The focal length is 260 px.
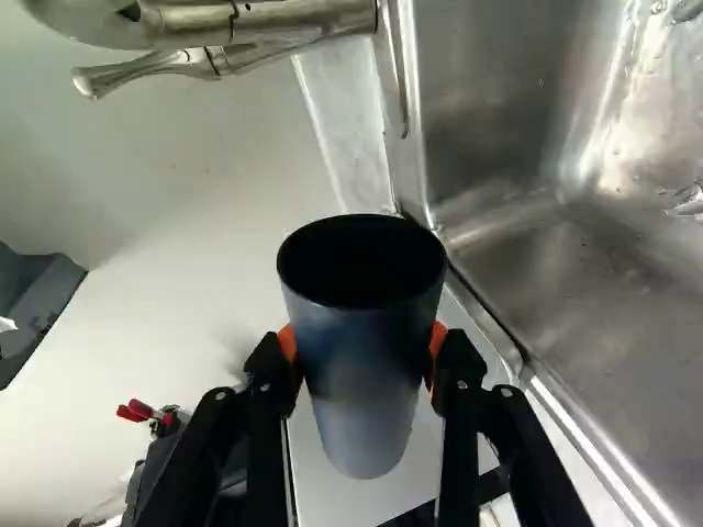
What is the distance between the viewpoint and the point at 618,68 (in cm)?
24.6

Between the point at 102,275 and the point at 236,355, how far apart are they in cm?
32.7

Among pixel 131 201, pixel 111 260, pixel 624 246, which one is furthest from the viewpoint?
pixel 111 260

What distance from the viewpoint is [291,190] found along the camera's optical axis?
1.457ft

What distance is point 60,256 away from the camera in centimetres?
38.8

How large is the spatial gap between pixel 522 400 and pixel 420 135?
10.80 inches

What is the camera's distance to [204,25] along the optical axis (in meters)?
0.168

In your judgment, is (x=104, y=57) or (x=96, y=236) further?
(x=96, y=236)

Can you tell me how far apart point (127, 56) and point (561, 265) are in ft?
1.778

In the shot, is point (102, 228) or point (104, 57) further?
point (102, 228)

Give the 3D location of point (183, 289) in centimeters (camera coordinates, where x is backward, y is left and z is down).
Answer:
(-50.0, 33.8, 3.2)

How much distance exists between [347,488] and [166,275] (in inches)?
18.17

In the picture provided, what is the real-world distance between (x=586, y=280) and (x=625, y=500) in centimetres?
18.3

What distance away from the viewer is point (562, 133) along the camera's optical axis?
30.5cm

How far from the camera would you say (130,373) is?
59.4cm

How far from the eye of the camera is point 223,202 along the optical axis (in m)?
0.423

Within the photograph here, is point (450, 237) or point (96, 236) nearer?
point (450, 237)

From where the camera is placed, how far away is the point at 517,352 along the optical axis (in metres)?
0.242

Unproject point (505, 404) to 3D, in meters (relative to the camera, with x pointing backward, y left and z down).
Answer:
(-0.113, -0.063, 0.058)

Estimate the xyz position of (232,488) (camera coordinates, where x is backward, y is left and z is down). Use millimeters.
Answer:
(-531, 264, 444)

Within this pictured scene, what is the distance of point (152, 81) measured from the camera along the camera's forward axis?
31.0 cm

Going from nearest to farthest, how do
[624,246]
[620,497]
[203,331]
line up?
1. [620,497]
2. [624,246]
3. [203,331]

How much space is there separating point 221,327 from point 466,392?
596 mm
